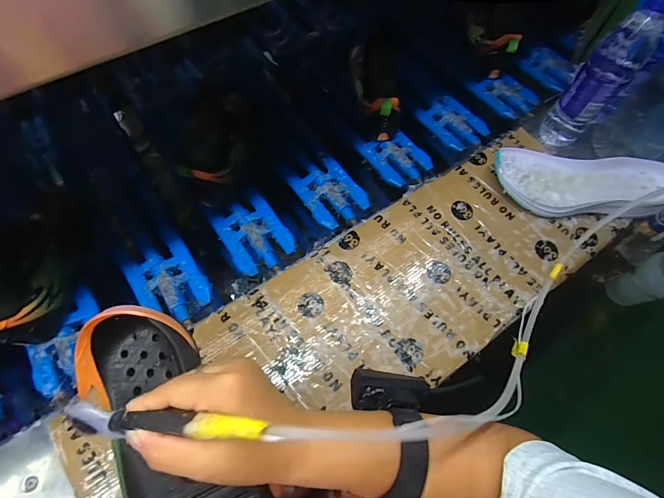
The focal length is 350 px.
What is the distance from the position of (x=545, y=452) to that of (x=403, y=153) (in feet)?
1.573

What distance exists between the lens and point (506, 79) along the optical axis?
711 millimetres

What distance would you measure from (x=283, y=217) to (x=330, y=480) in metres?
0.578

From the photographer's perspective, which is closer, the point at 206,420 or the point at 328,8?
the point at 206,420

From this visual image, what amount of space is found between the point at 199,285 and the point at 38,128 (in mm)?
420

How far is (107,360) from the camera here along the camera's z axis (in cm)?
30.7

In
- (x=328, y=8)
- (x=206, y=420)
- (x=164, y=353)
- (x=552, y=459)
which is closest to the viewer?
(x=206, y=420)

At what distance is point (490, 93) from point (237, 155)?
1.707 feet

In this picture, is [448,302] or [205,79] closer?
[448,302]

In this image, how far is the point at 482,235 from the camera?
509mm

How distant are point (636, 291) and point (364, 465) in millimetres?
666

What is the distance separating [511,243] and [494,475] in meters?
0.334

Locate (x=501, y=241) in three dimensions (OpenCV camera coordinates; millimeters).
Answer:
(252, -11, 505)

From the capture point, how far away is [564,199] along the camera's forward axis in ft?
1.678

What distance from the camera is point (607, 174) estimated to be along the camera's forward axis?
528 mm

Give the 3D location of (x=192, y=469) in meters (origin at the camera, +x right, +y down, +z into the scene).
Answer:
(-0.083, 0.133, 0.214)

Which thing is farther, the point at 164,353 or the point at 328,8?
the point at 328,8

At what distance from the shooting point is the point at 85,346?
0.951ft

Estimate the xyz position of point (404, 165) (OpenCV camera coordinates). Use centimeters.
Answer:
(12.8, -14.5, 60.2)

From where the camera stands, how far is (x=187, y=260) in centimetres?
53.3

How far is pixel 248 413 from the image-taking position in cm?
21.7

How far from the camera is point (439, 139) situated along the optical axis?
2.113 ft

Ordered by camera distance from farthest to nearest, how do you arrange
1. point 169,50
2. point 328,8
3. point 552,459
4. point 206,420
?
point 328,8 → point 169,50 → point 552,459 → point 206,420
